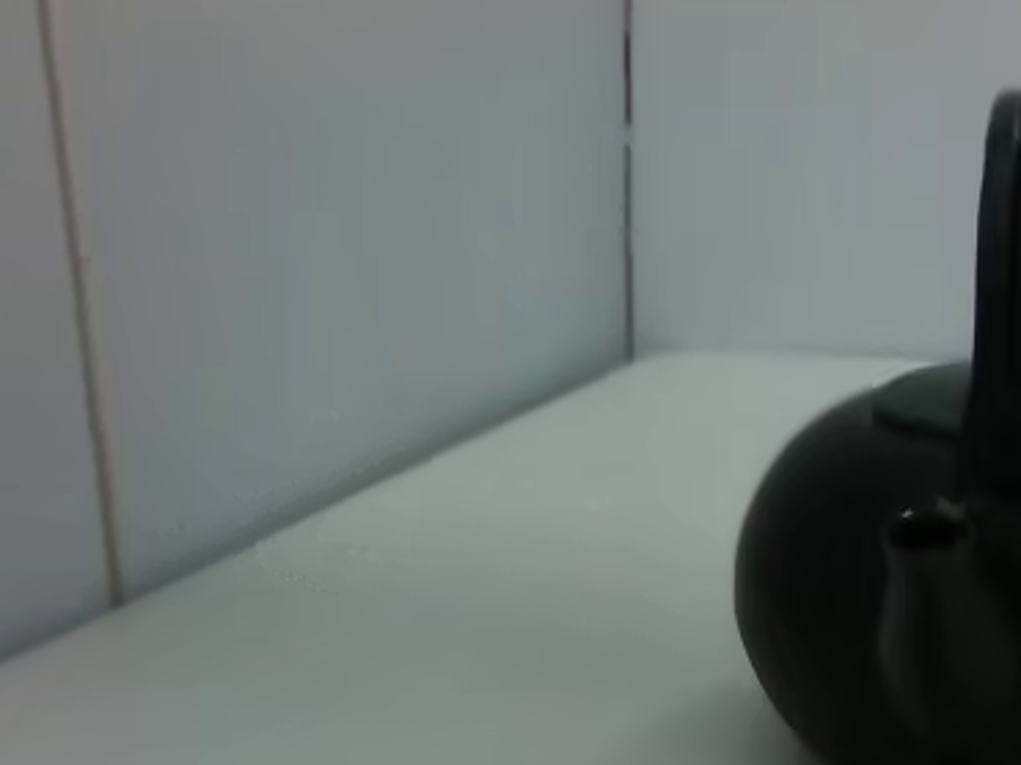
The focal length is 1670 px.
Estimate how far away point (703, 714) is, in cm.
44.1
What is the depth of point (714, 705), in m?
0.446
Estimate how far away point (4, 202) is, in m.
0.496
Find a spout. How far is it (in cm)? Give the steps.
Location: (956, 653)
Endpoints: (879, 647), (1018, 616)
Size in pixels = √((1018 - 879)² + (647 - 616)²) = 142 px
True size ≈ 2.6 cm
Distance from the camera = focal length × true size / size in pixels = 1670 × 2.6 / 142 = 30.6 cm
